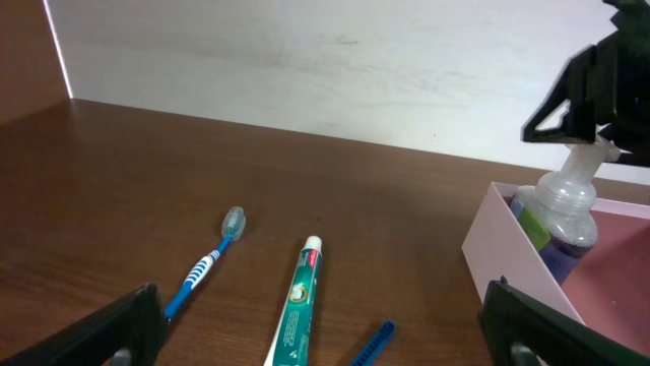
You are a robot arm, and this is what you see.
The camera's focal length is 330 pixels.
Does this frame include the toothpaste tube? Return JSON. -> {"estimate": true}
